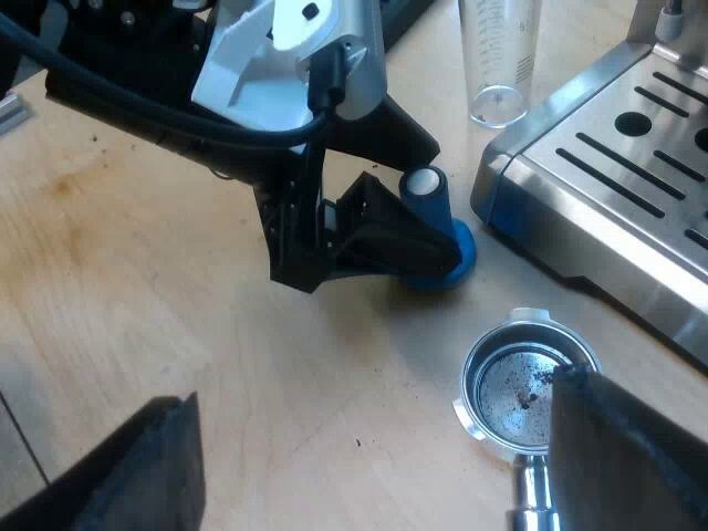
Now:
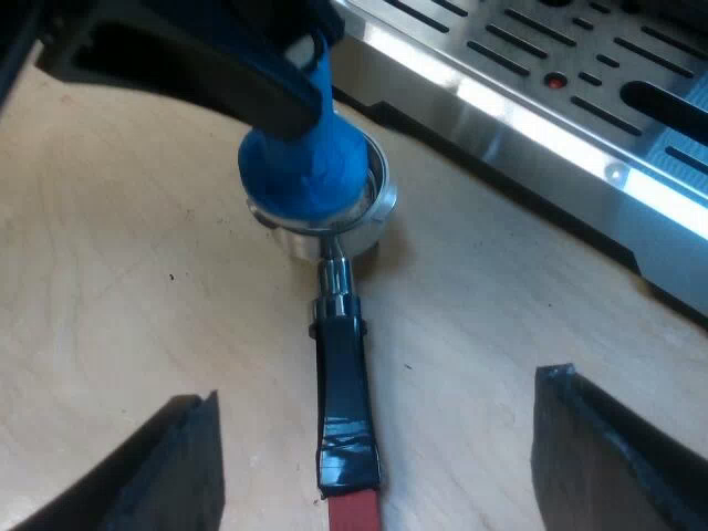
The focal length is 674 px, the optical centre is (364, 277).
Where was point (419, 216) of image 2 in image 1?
hidden
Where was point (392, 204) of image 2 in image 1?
hidden
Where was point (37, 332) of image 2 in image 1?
[230, 489]
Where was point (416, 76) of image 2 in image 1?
[626, 262]
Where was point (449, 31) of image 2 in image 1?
[665, 216]
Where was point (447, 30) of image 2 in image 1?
[662, 215]
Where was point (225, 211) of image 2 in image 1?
[410, 374]
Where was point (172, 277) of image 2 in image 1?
[358, 442]
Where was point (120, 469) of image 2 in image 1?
on the gripper
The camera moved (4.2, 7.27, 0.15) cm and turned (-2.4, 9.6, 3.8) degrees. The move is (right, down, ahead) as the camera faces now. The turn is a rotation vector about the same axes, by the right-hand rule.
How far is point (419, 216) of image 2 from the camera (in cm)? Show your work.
Same point in image 1: hidden, so can't triangulate
Depth: about 35.8 cm
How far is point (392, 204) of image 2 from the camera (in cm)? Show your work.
Same point in image 1: hidden, so can't triangulate
Depth: about 29.1 cm
